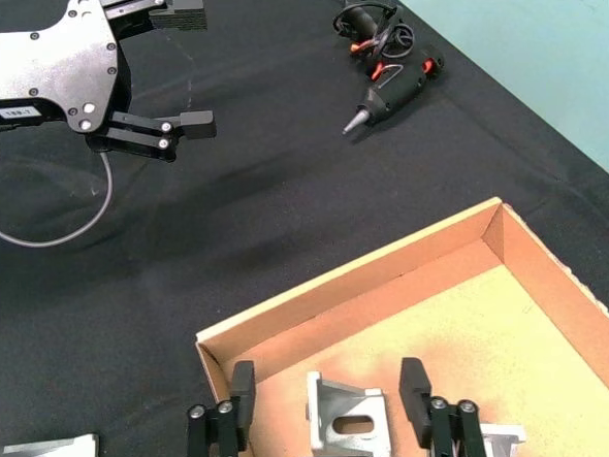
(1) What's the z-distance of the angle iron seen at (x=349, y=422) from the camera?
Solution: 0.226 metres
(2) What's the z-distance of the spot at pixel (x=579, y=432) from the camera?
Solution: 0.217 metres
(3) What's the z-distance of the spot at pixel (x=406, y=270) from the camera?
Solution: 0.267 metres
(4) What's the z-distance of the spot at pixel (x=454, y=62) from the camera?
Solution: 0.383 metres
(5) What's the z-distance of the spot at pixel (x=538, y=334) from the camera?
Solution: 0.246 metres
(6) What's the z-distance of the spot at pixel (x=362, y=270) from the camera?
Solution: 0.240 metres
